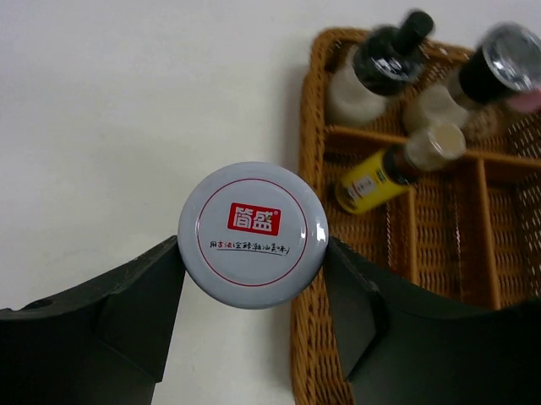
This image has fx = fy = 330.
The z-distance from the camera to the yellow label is 289 millimetres.
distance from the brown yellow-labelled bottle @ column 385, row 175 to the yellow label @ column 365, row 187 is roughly 31 millimetres
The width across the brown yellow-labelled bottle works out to 33 millimetres.
